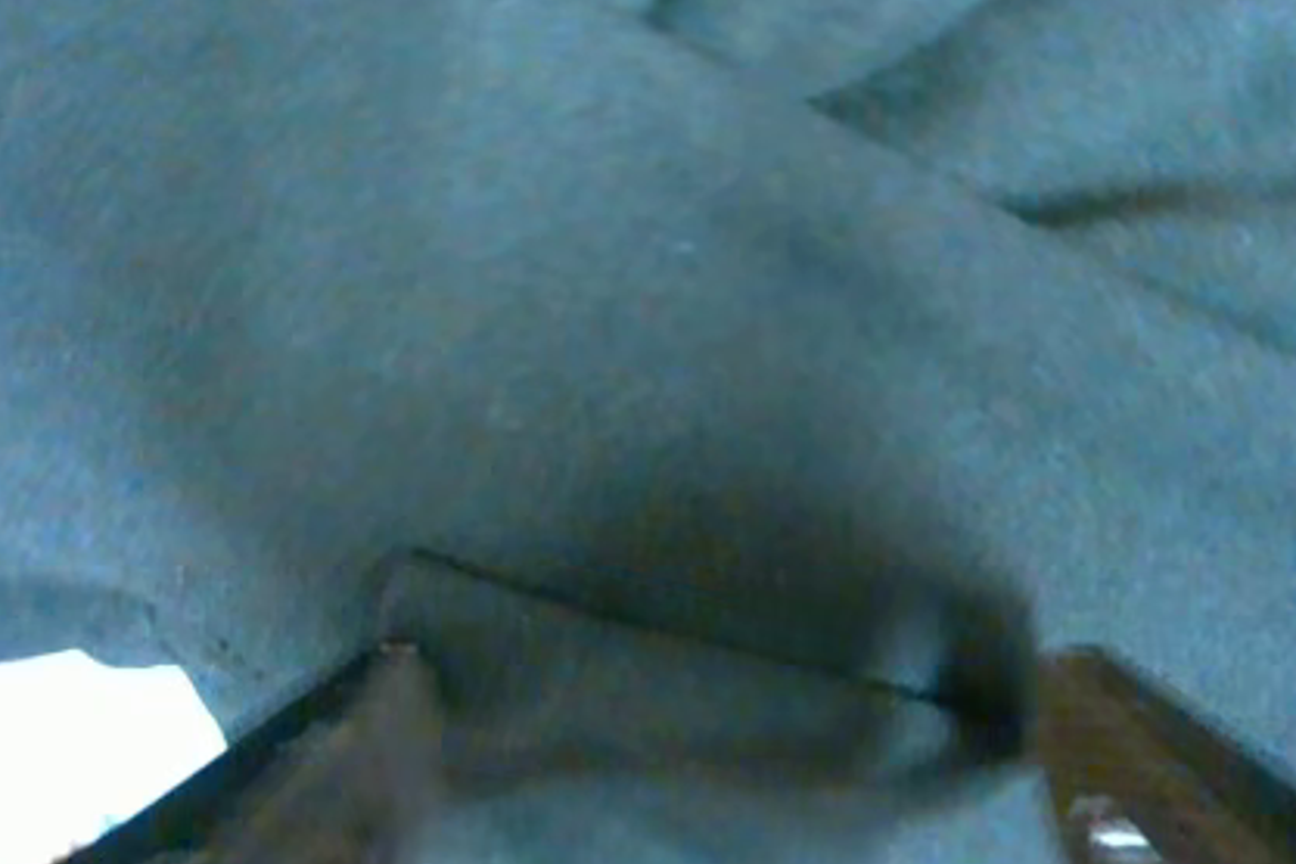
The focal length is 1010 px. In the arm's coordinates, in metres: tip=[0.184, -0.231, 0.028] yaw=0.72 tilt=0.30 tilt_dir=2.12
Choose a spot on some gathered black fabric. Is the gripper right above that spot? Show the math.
Gathered black fabric: at (722, 194)
Going straight down, the gripper lands at: (726, 673)
Error right in the picture ≈ -0.002 m
Error up in the picture ≈ 0.047 m
Picture right, in the arm's axes = (cos(yaw), sin(yaw)) = (cos(0.72), sin(0.72)) = (0.752, 0.659)
Picture up, in the arm's axes = (-sin(yaw), cos(yaw)) = (-0.659, 0.752)
Move = error right × picture right + error up × picture up = -0.002 × (0.752, 0.659) + 0.047 × (-0.659, 0.752) = (-0.032, 0.034) m
New position = tip + move = (0.184, -0.231) + (-0.032, 0.034) = (0.152, -0.197) m
Distance to move = √((-0.032)² + 0.034²) = 0.047 m
Lined up (within 0.02 m)? 0.047 ≥ 0.02, so no
